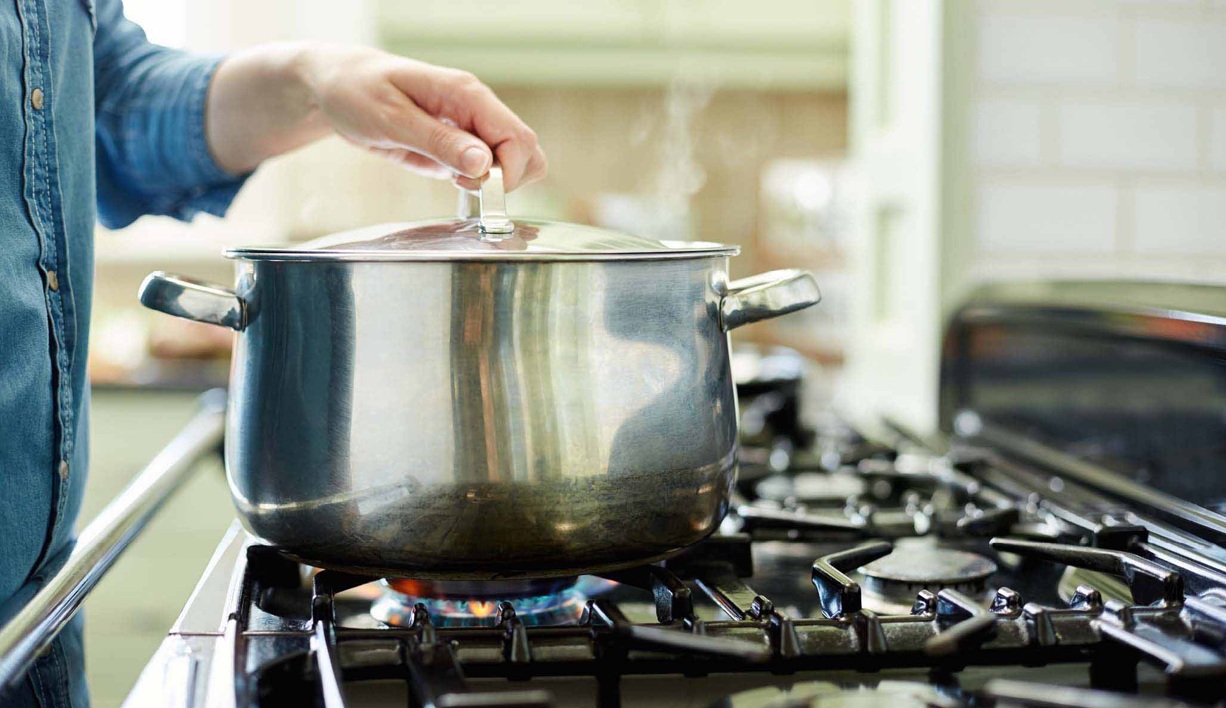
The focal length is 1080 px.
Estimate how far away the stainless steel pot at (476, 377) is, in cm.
45.8
